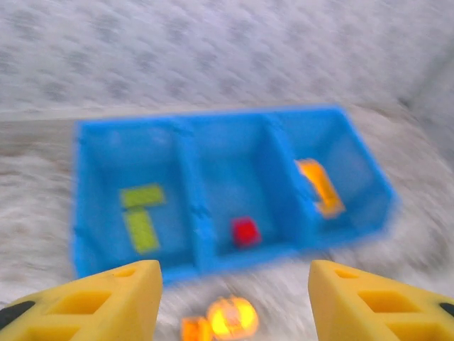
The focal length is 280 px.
the red block depth = 17 inches.
the long bright blue plastic bin physical width = 10 inches.
the lime green lego at 137,220 / the long bright blue plastic bin larger = The long bright blue plastic bin.
the long bright blue plastic bin distance from lens = 21 inches.
estimated depth of the lime green lego at 137,220 = 17 inches.
